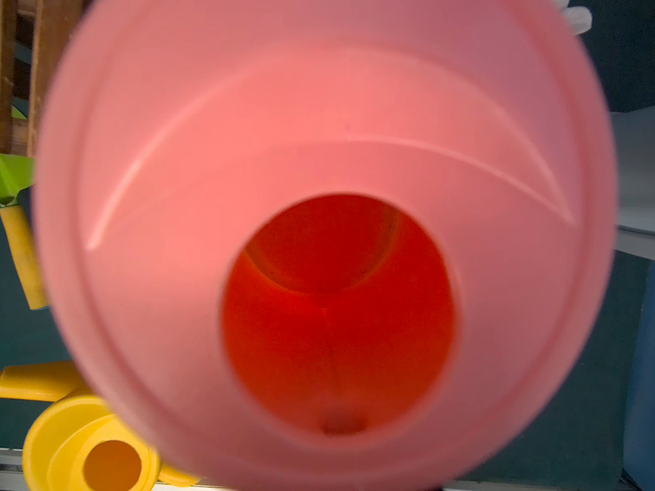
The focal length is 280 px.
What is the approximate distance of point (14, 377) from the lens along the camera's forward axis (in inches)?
8.42

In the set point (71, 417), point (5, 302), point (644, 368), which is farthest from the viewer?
point (644, 368)

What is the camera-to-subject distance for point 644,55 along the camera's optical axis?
33.3 cm

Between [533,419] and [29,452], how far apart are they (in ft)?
1.694

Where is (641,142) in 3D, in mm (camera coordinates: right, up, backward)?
(263, 81, -232)

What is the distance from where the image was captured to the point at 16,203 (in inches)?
10.67

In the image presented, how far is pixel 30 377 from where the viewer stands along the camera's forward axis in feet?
0.720

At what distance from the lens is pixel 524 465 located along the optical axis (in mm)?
378

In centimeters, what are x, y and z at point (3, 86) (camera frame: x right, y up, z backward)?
(-17.1, 7.8, -14.0)

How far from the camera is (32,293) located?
0.277m

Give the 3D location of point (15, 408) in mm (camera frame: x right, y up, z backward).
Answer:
(-355, -173, -314)

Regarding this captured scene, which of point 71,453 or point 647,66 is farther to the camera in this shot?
point 647,66

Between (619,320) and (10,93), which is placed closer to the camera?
(10,93)

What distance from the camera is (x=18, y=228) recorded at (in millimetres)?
268

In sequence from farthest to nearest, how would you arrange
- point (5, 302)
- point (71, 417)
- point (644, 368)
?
point (644, 368), point (5, 302), point (71, 417)

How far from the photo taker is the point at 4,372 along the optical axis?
21.4 centimetres

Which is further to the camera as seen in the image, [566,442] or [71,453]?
[566,442]

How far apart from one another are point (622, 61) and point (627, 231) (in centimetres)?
26.3

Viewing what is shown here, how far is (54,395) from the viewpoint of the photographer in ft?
0.728

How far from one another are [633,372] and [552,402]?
11.0 cm

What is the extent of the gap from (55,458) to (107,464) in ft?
0.111

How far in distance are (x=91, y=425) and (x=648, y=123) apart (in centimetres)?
50.1

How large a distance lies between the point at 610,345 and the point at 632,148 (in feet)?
0.865
